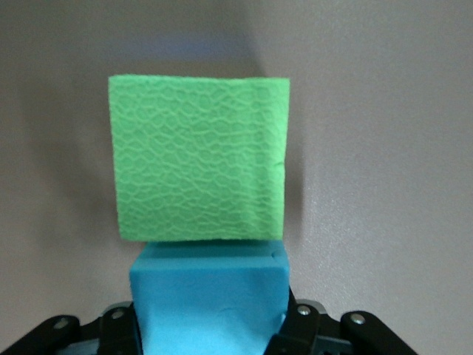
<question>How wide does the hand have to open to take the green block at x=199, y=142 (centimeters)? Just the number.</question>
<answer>5.8</answer>
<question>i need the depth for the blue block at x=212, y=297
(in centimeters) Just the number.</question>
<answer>10.2</answer>
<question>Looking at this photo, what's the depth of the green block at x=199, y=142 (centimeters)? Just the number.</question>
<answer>9.6</answer>
